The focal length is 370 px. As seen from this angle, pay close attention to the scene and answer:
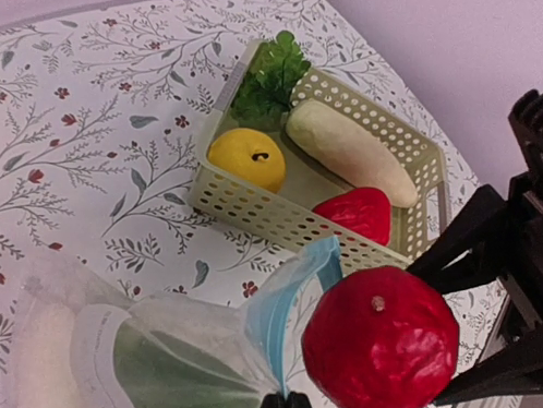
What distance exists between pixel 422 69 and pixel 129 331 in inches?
28.83

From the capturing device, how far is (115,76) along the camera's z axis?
0.395 meters

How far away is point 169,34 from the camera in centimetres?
46.7

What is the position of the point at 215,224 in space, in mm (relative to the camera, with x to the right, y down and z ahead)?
(-56, 20, 365)

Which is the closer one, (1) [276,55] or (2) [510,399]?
(1) [276,55]

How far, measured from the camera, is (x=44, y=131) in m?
0.326

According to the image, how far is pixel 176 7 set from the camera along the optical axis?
505 mm

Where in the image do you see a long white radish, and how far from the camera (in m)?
[351,153], 0.426 m

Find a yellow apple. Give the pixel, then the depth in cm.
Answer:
[246,158], 33.1 cm

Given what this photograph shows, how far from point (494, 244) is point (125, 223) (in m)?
0.296

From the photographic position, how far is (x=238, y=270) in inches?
13.90

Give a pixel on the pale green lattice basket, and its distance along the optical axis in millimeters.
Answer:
(266,211), 334 millimeters

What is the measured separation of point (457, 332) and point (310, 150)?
0.322 meters

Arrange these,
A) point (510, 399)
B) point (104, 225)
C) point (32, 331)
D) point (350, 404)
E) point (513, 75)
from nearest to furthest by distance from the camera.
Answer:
point (350, 404), point (32, 331), point (104, 225), point (510, 399), point (513, 75)

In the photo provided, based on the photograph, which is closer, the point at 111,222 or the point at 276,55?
the point at 111,222

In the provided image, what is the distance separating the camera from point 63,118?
343 millimetres

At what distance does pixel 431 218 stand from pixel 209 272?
0.349 m

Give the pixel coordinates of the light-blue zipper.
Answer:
[278, 309]

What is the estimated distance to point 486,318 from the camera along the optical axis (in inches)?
19.11

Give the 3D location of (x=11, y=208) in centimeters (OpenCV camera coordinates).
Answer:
(-23.4, 0.2, 27.9)

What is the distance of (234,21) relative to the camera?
0.546 m
